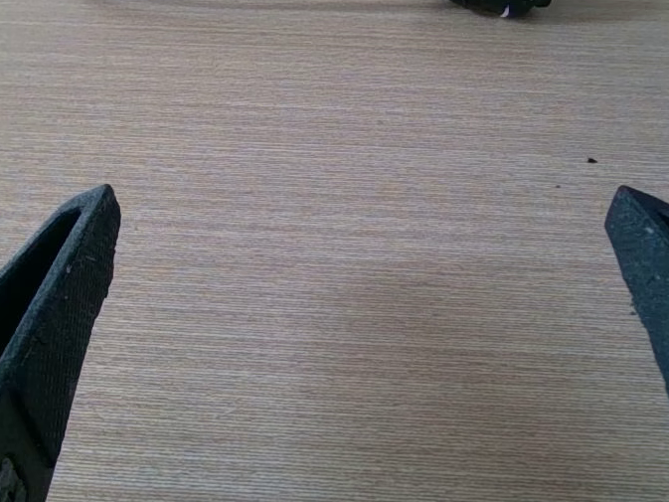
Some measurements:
> Which of the surface at (72, 266) and the surface at (244, 106) is at the front, depth-wise?
surface at (72, 266)
> What depth would a depth sensor at the camera report for the surface at (104, 227), in cm?
10.6
> Could you check if the surface at (333, 420) is closer to the camera than 30 cm?
yes
